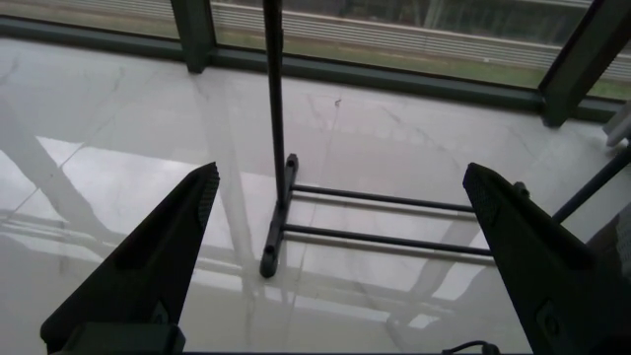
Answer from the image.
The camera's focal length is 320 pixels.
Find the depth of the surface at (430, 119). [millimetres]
1242 mm
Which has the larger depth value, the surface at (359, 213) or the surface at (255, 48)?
The surface at (255, 48)
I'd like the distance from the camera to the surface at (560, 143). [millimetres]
1198 mm
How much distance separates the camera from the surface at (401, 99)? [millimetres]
1328 mm
